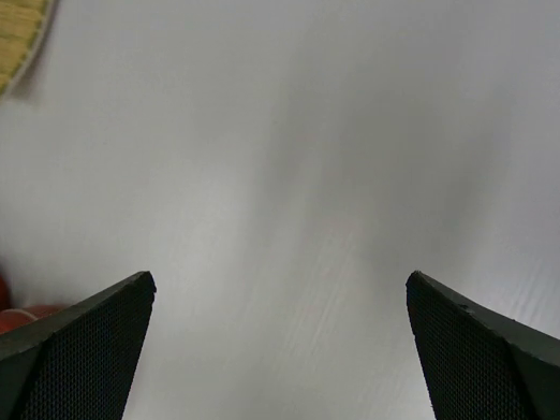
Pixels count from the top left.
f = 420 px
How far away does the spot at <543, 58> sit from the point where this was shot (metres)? 0.253
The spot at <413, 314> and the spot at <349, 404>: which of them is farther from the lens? spot at <349, 404>
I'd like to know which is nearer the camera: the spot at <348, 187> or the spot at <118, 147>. spot at <348, 187>
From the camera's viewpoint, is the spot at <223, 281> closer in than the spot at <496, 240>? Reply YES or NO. NO.
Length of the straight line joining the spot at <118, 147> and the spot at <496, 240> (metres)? 0.309
